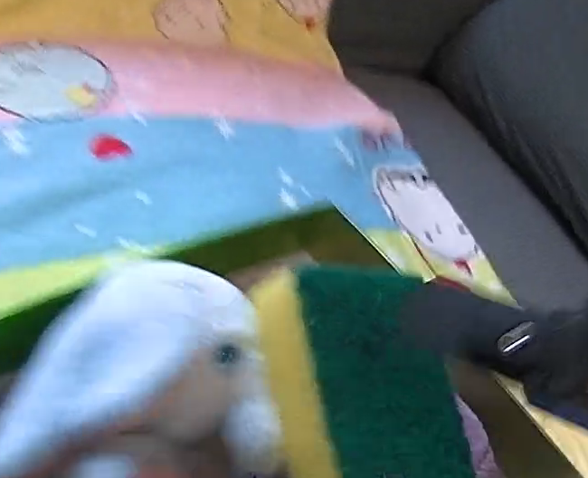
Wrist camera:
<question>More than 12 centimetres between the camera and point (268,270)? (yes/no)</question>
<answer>yes</answer>
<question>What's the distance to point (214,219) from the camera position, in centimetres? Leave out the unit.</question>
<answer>33.2</answer>
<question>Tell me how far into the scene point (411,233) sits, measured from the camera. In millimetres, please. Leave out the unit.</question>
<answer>424</answer>
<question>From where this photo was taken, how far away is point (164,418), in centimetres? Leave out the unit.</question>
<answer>14.7</answer>
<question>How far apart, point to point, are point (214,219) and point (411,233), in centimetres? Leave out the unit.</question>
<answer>16.5</answer>
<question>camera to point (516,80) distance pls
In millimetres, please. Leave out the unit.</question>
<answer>648</answer>
